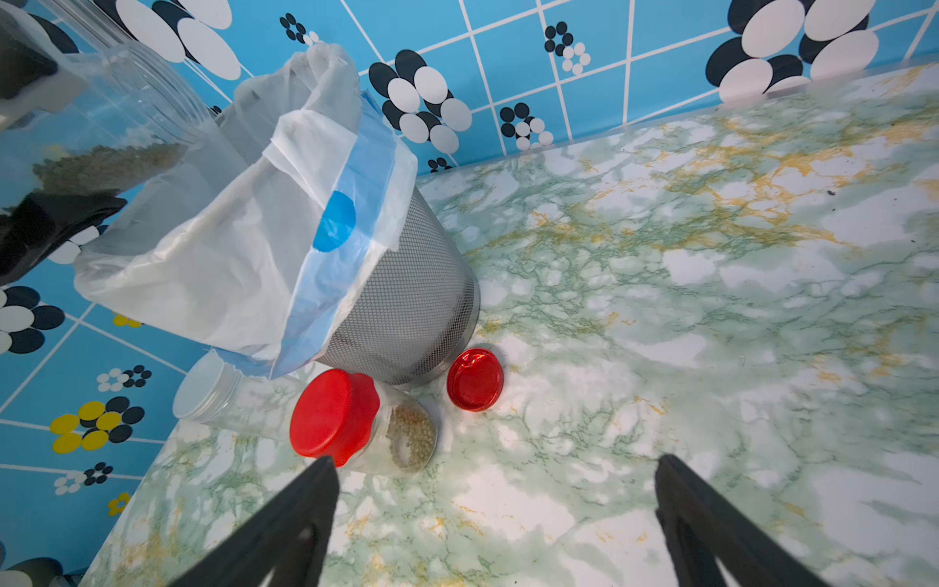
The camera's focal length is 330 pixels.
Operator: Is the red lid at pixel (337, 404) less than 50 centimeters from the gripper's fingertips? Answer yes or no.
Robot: Yes.
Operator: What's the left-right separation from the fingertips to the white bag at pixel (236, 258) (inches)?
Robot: The lateral move that lines the hand up with the white bag at pixel (236, 258) is 6.0 inches to the left.
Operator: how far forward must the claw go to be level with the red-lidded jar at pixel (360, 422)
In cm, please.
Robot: Only counting the approach direction, the red-lidded jar at pixel (360, 422) is forward of the fingertip plane by 12.7 centimeters.
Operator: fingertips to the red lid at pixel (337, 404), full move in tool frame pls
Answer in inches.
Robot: The TCP reaches the red lid at pixel (337, 404) after a tool-frame translation of 4.8 inches to the left, 4.2 inches down and 5.2 inches forward.
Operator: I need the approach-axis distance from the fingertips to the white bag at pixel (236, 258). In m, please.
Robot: Along the tool axis, the white bag at pixel (236, 258) sits beyond the tool tip by 0.117 meters.
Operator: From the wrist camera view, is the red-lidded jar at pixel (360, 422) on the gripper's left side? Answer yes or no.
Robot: Yes.
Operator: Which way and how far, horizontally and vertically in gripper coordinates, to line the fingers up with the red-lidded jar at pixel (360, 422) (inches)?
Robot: The in-plane displacement from the gripper axis to the red-lidded jar at pixel (360, 422) amounts to 4.1 inches to the left and 4.8 inches down.
